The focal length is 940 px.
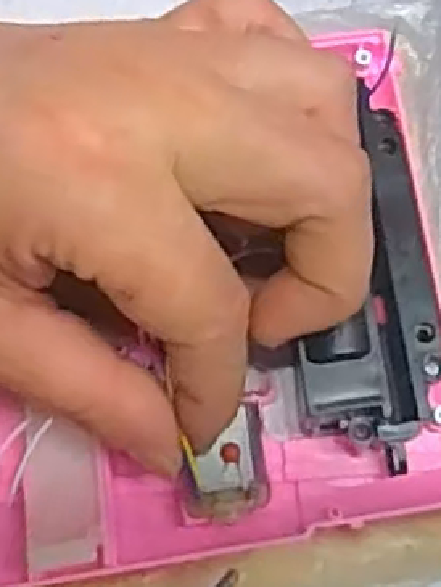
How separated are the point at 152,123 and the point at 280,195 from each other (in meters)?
0.029

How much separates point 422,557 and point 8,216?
130 mm

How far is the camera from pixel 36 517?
0.789ft

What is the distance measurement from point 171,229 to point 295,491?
0.298ft

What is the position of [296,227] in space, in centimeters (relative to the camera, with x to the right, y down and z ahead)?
(1.6, -1.4, 19.1)

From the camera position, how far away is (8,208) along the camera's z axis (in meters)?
0.176

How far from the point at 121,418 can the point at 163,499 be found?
4.3 centimetres

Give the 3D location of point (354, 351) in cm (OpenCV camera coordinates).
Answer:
(3.0, 1.3, 21.1)

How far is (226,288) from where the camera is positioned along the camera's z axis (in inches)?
7.56

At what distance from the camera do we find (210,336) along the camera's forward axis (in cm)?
19.1

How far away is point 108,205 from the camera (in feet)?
0.578

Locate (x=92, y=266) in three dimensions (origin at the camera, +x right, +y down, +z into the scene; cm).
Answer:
(-2.4, -0.5, 17.9)

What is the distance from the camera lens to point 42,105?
0.175 metres

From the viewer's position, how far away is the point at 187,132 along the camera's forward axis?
0.183 m

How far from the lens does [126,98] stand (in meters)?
0.178

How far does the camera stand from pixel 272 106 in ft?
0.629

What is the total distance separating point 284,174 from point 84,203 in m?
0.039
